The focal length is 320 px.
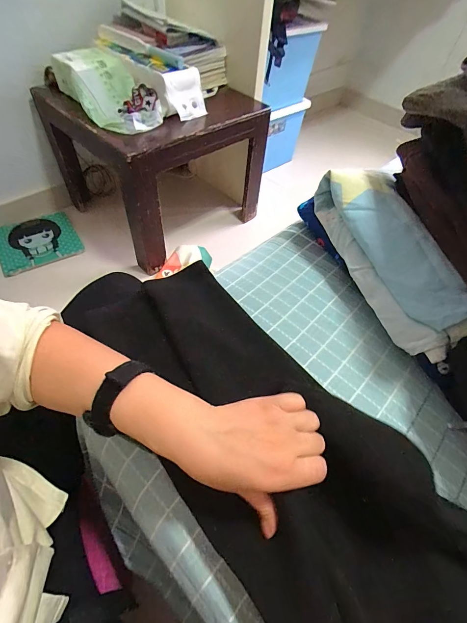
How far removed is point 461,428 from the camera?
16.08 inches

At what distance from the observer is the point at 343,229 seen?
51.5 cm

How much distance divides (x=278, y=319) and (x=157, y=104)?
0.798 metres

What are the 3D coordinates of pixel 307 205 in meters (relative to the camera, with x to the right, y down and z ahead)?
(0.145, -0.207, 0.628)

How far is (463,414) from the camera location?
415 mm

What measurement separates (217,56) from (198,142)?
14.17 inches

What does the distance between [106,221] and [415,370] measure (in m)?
1.192

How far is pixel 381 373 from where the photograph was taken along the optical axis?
0.450 m

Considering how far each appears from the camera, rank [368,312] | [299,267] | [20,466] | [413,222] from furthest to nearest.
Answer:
1. [299,267]
2. [368,312]
3. [413,222]
4. [20,466]

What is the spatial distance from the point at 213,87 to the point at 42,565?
130.4 cm

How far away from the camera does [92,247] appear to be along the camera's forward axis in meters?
1.337

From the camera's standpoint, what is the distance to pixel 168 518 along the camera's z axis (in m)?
0.348

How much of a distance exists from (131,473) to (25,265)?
1.039 meters

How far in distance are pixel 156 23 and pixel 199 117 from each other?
327 mm

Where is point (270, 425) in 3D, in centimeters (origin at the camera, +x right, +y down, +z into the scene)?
(3.2, 9.9, 28.2)

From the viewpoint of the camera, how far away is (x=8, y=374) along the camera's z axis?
0.950ft

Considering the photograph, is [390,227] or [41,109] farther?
[41,109]

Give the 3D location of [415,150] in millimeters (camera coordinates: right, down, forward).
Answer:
(278, -247, 494)

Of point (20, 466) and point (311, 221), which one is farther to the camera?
point (311, 221)

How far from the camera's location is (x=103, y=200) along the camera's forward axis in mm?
1249

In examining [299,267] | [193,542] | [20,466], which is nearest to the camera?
[193,542]

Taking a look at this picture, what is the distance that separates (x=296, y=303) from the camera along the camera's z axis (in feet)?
1.691

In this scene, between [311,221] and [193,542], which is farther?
[311,221]
